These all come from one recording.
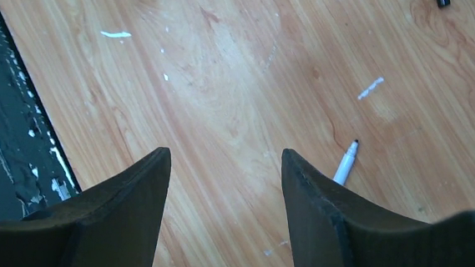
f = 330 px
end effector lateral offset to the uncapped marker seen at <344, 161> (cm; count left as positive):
-10
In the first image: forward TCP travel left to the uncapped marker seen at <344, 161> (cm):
6
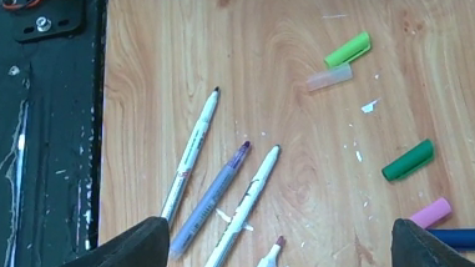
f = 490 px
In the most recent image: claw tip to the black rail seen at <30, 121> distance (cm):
37
